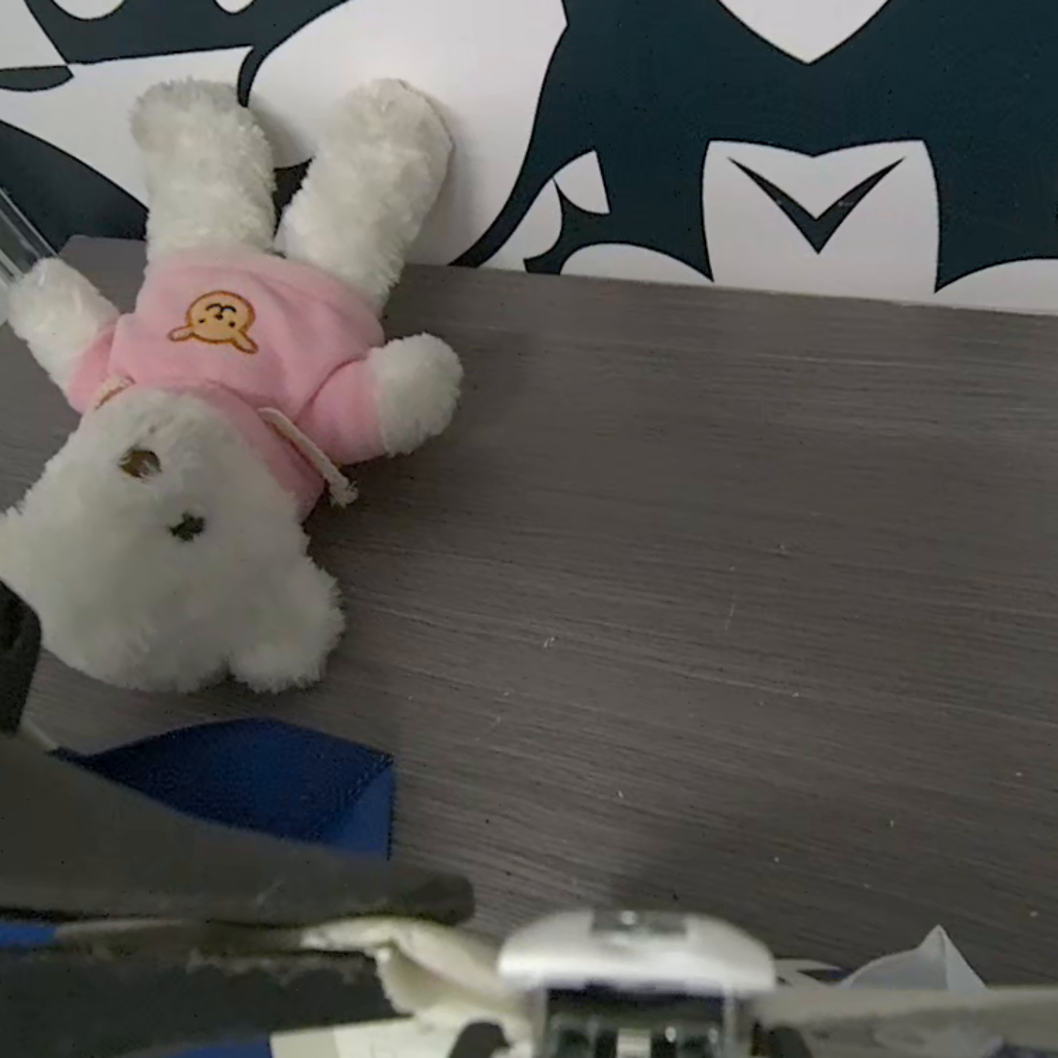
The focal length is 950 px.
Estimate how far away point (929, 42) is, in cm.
40.1
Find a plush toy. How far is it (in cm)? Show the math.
Position in the image: (242, 390)
Opposite edges: (30, 348), (450, 414)
Apparent size = √((450 − 30)² + (414 − 348)²) = 425 px
Actual size ≈ 20.0 cm
Depth = focal length × actual size / apparent size = 950 × 20.0 / 425 = 44.7 cm
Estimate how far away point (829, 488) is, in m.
0.440
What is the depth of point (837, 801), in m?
0.362
